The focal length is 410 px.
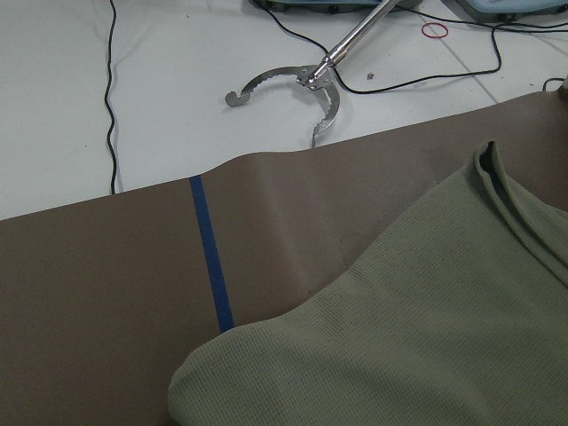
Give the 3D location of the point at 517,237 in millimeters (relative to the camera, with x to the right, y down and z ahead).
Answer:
(178, 17, 315)

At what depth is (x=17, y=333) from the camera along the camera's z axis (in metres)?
0.28

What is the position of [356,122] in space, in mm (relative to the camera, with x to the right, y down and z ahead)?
(94, -123, 542)

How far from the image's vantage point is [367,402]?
0.25 m

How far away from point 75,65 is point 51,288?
454 mm

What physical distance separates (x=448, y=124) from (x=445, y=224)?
0.377 feet

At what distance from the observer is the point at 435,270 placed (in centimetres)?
30.1

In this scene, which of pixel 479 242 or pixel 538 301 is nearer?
pixel 538 301

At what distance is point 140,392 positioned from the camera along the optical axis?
25.9cm

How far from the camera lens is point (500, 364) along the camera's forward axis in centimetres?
26.2

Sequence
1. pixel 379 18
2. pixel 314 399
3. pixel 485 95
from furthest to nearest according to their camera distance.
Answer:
1. pixel 379 18
2. pixel 485 95
3. pixel 314 399

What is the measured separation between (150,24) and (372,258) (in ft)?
1.93

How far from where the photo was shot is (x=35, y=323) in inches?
11.28

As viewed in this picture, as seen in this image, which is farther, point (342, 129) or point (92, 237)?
point (342, 129)

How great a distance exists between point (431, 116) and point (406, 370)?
0.38 m

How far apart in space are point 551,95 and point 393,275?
10.39 inches

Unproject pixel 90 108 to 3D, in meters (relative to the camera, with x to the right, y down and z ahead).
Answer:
(-0.266, -0.147, 0.568)

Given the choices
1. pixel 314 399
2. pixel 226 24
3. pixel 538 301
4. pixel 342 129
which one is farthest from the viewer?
pixel 226 24

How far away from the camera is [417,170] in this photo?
13.99 inches

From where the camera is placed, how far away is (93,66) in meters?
0.62

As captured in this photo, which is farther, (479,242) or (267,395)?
(479,242)

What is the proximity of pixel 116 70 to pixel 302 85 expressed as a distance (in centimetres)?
28.0

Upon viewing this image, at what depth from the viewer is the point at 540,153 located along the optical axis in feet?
1.19
